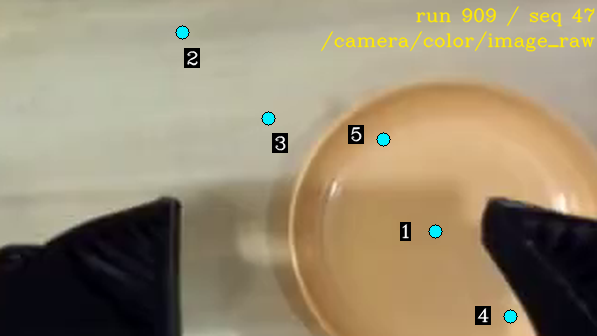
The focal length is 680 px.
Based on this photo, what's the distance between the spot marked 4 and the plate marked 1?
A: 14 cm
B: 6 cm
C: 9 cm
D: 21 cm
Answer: B
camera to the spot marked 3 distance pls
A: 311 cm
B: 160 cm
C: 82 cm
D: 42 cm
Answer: D
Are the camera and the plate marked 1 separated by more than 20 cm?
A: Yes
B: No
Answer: A
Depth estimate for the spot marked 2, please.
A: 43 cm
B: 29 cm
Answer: A
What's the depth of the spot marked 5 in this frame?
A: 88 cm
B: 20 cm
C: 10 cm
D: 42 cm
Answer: D
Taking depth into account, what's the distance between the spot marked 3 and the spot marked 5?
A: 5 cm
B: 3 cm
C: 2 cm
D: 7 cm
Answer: D
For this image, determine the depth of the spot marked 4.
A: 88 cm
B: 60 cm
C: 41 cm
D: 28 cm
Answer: C
